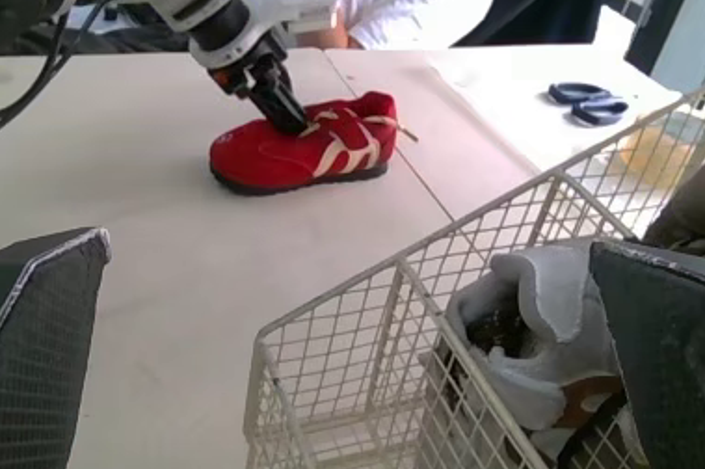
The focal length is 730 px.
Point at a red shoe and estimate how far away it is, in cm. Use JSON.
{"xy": [346, 146], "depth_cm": 59.2}
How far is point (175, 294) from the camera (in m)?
0.491
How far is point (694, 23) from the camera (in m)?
1.058
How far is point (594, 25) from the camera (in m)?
1.101
